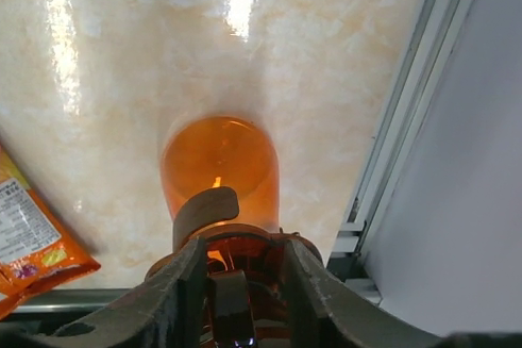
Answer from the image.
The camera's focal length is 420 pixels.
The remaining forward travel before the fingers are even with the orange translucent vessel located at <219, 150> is 13 centimeters.
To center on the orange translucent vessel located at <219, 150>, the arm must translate left.
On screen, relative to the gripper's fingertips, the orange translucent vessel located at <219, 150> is higher.
